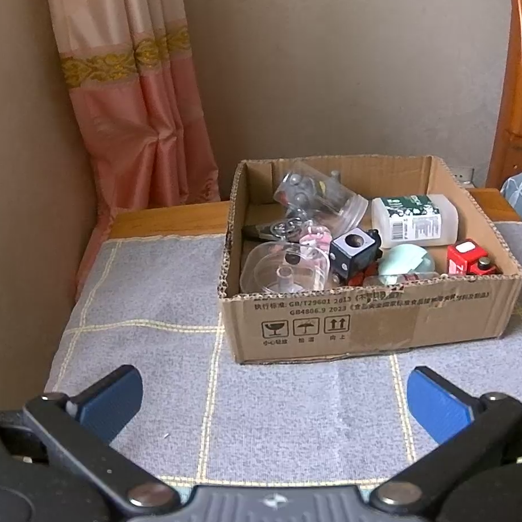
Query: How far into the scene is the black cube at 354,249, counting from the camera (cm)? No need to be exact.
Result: About 36 cm from the camera.
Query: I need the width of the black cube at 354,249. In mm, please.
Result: The black cube at 354,249: about 37 mm.
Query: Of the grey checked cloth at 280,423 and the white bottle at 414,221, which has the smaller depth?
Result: Pretty sure it's the grey checked cloth.
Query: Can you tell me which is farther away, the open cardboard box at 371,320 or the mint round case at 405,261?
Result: It's the mint round case.
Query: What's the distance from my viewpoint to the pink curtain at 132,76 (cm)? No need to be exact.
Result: Somewhere near 62 cm.
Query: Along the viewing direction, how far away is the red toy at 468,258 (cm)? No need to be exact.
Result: I'd say 35 cm.
